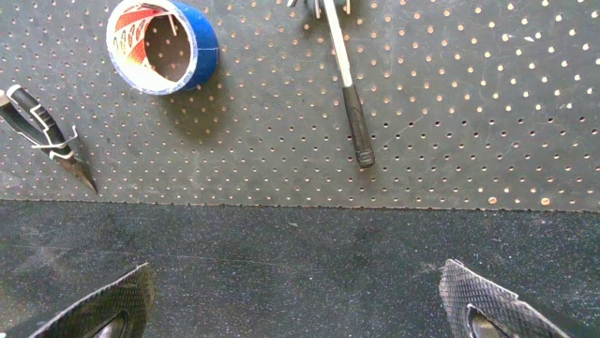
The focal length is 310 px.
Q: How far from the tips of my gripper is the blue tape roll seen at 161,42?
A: about 32.0 centimeters
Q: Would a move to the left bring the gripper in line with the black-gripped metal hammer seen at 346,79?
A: no
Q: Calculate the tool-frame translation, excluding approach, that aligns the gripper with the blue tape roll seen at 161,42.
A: left 15.2 centimeters and up 4.0 centimeters
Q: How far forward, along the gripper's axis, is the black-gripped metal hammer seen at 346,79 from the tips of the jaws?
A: about 23.7 centimeters
